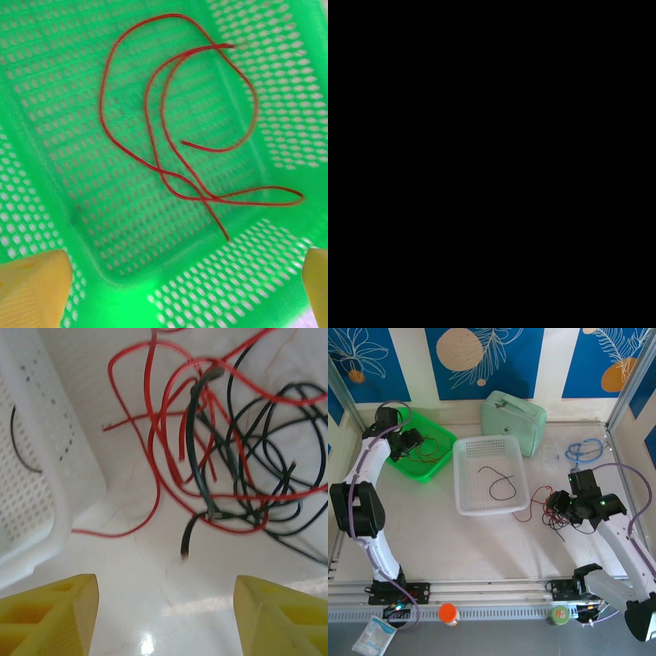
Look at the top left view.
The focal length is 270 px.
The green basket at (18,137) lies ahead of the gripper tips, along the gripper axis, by 0.12 m.
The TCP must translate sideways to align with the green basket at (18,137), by 0.12 m to the left.
